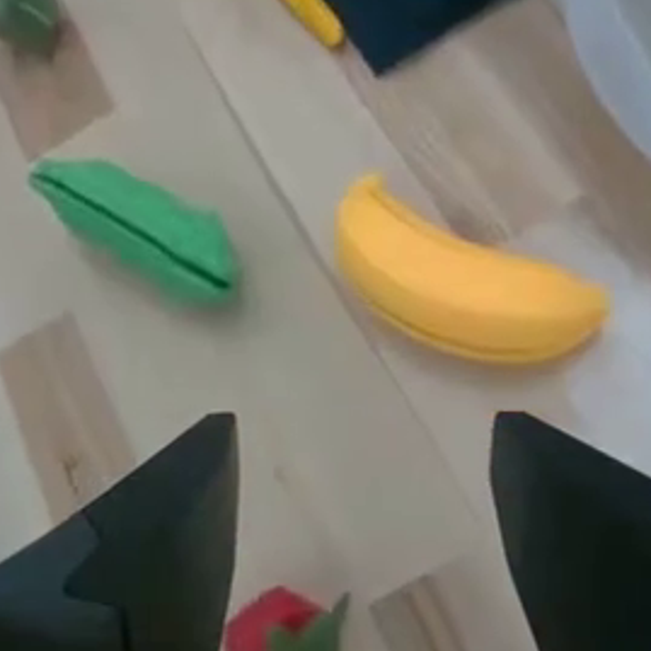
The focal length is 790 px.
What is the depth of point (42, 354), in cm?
31.2
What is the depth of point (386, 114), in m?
0.302
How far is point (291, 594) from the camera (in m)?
0.238
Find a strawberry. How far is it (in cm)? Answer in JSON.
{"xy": [286, 647], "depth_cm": 22.5}
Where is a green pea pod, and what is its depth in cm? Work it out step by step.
Location: (139, 228)
Endpoints: (117, 263), (156, 185)
Span in the image = √((156 - 117)² + (263 - 185)²) = 87 px
Physical span ≈ 3.2 cm
Depth = focal length × physical span / span in the image = 790 × 3.2 / 87 = 29.1 cm
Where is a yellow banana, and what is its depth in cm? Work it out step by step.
Location: (465, 296)
Endpoints: (334, 227), (577, 347)
Span in the image = √((577 - 334)² + (347 - 227)²) = 271 px
Physical span ≈ 8.6 cm
Depth = focal length × physical span / span in the image = 790 × 8.6 / 271 = 25.1 cm
